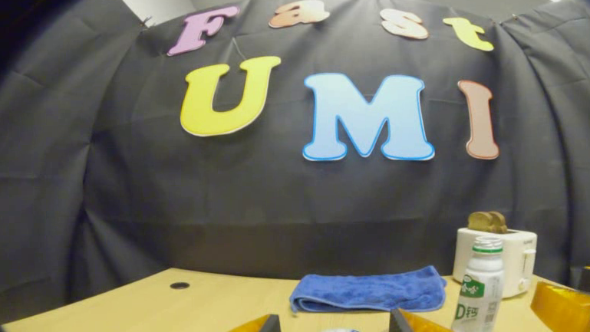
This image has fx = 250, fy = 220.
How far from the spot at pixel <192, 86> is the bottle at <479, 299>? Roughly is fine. 98 cm.
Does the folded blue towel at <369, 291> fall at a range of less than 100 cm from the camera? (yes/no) Yes.
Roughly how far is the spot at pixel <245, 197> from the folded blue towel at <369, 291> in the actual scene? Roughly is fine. 45 cm.
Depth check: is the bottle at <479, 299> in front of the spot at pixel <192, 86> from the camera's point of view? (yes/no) Yes.
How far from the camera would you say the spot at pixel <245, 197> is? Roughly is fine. 72 cm.
